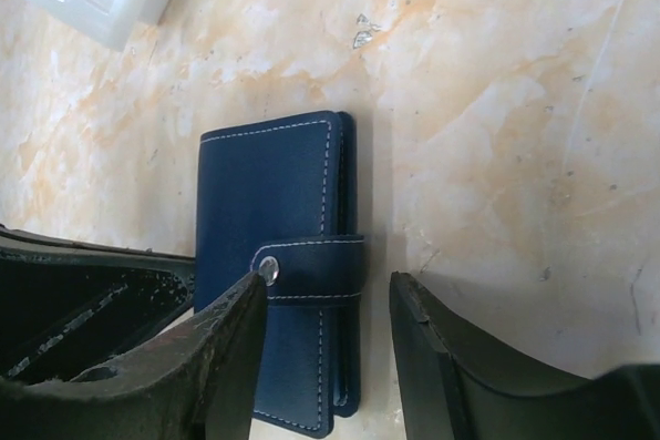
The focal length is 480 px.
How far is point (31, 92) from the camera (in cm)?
37.5
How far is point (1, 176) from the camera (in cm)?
40.9
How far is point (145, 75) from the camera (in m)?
0.264
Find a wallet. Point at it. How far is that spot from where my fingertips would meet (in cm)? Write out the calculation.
Where the fingertips would meet: pixel (330, 281), depth ≈ 14.9 cm
Wallet: pixel (276, 184), depth ≈ 16.9 cm
Forward = object depth − fingertip depth = 16.9 − 14.9 = 2.0 cm
Right of the fingertips ≈ -2.0 cm
Down from the fingertips ≈ -3.1 cm
Total distance = √(forward² + right² + down²) = √(2.0² + (-2.0)² + (-3.1)²) = 4.2 cm
